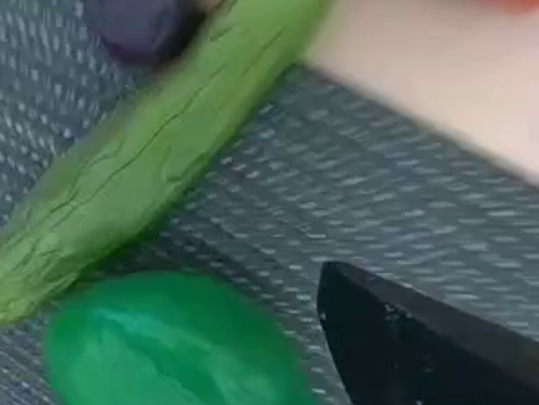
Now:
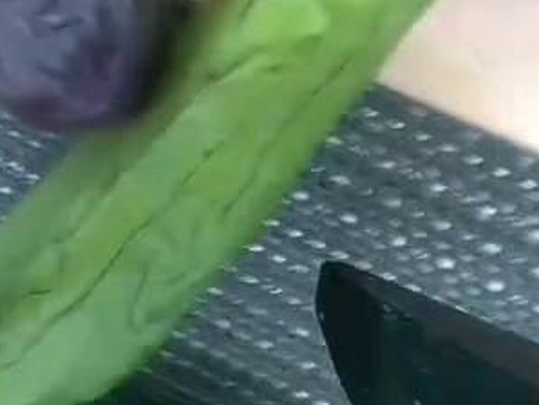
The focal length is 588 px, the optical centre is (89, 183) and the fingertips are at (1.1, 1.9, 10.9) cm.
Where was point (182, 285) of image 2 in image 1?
[188, 159]
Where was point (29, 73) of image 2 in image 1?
[123, 26]
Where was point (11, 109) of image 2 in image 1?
[108, 49]
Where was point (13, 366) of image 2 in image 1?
[86, 203]
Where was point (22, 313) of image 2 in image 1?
[96, 170]
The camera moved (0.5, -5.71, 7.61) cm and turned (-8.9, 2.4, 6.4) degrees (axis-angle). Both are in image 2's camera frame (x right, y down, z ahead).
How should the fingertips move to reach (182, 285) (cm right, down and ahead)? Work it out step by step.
In image 1: (188, 159)
Lens distortion: small
Without the rotation = (188, 159) rotated by (8.9, -2.4, -6.4) degrees = (156, 57)
Disparity in y = 57 - 285 = -228 px
Pixels from centre = 57 - 183 = -126 px
Depth = (focal length * move down - pixels from centre * move ahead) / disparity = (588 * (-5.71) - (-126) * 7.61) / (-228) = (-3357.48 - (-958.86)) / (-228) = -2398.62 / (-228) = 10.5 cm
Right of the camera = (x - centre x) * depth / focal length = (182 - 89) * 10.5 / 588 = 1.7 cm
Down from the camera = (y - centre y) * depth / focal length = (285 - 183) * 10.5 / 588 = 1.8 cm
Offset = (right, down, depth) - fingertips = (1.7, 1.8, 10.5) - (1.1, 1.9, 10.9) = (0.6, -0.1, -0.4) cm
Between the fingers? yes
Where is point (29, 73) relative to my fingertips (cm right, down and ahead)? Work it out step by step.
In image 1: (123, 26)
Lens distortion: small
Without the rotation = (123, 26) rotated by (8.9, -2.4, -6.4) degrees = (76, -78)
Disparity in y = -78 - 73 = -151 px
Pixels from centre = -78 - 183 = -261 px
Depth = (focal length * move down - pixels from centre * move ahead) / disparity = (588 * (-5.71) - (-261) * 7.61) / (-151) = (-3357.48 - (-1986.21)) / (-151) = -1371.27 / (-151) = 9.1 cm
Right of the camera = (x - centre x) * depth / focal length = (29 - 89) * 9.1 / 588 = -0.9 cm
Down from the camera = (y - centre y) * depth / focal length = (73 - 183) * 9.1 / 588 = -1.7 cm
Offset = (right, down, depth) - fingertips = (-0.9, -1.7, 9.1) - (1.1, 1.9, 10.9) = (-2.0, -3.6, -1.8) cm
Between the fingers? no
